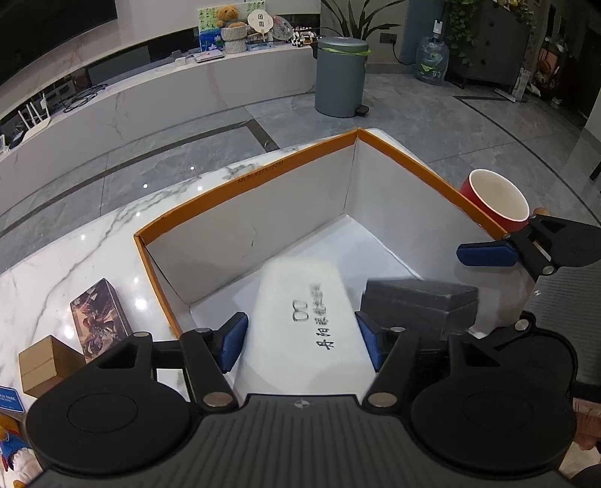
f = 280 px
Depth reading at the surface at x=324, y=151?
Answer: 23.5 cm.
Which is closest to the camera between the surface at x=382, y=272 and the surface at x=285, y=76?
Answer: The surface at x=382, y=272.
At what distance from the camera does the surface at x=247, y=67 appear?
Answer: 122.4 cm.
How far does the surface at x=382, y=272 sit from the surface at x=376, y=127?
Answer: 121.8 cm.
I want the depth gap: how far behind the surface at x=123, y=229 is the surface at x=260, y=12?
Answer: 82.7 cm.
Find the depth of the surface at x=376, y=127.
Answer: 127.7 cm.
